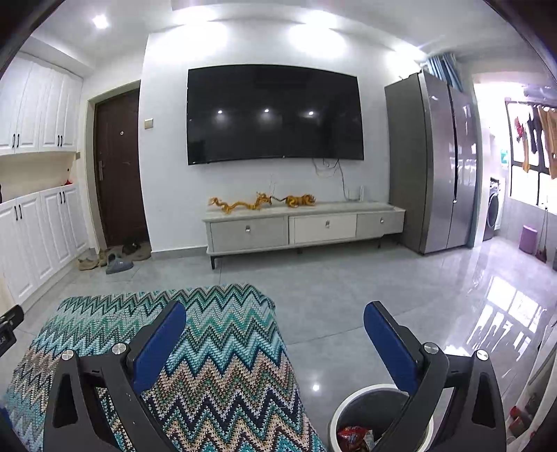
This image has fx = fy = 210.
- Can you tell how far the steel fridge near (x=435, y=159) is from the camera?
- The steel fridge near (x=435, y=159) sits about 1.34 metres away.
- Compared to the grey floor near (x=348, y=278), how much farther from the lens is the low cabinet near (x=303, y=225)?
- The low cabinet near (x=303, y=225) is 0.24 metres farther back.
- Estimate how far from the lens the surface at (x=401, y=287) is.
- About 1.25 metres.
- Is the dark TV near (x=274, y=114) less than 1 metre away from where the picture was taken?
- no
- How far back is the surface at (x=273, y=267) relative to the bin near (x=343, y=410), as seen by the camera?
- Looks like 1.28 metres.
